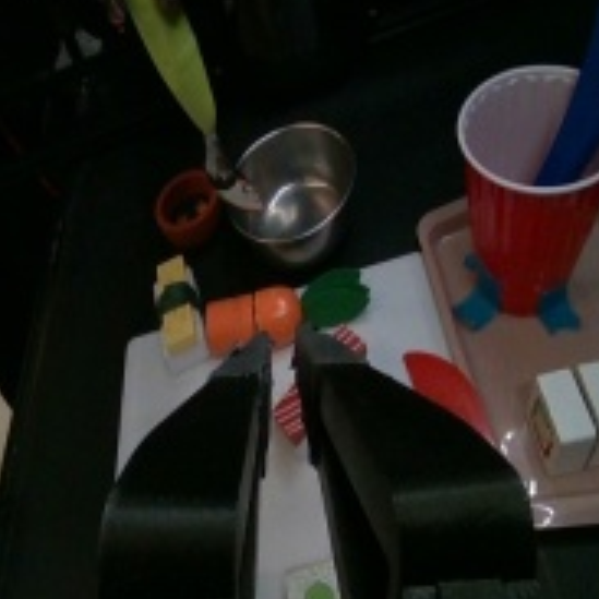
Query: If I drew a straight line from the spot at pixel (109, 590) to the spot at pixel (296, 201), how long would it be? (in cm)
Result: 45 centimetres
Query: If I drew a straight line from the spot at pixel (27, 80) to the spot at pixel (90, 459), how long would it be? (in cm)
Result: 46 centimetres
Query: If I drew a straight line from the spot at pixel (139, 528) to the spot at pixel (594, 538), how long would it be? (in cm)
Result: 33 centimetres
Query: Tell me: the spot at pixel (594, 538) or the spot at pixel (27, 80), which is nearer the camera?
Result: the spot at pixel (594, 538)
